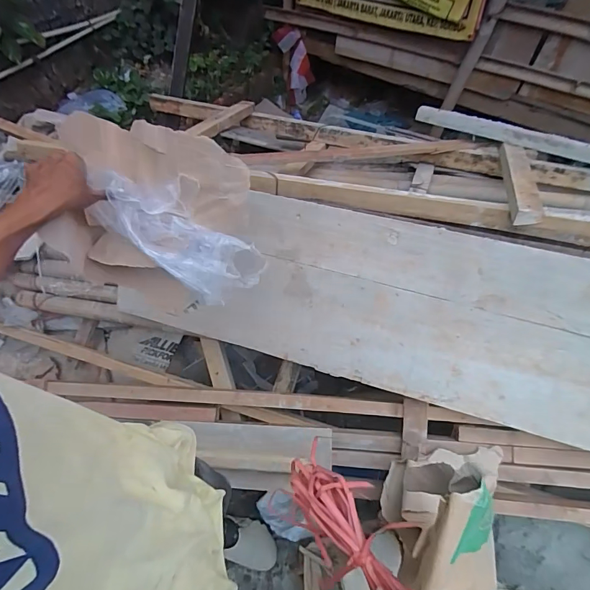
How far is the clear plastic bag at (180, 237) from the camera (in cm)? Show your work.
Edge pixels: (88, 174), (245, 288)
Real span ≈ 34.3 cm
Span in pixels = √((245 - 88)² + (288 - 174)²) = 194 px
Focal length ≈ 390 px
Distance from the camera = focal length · real span / span in pixels = 390 · 34.3 / 194 = 69.0 cm
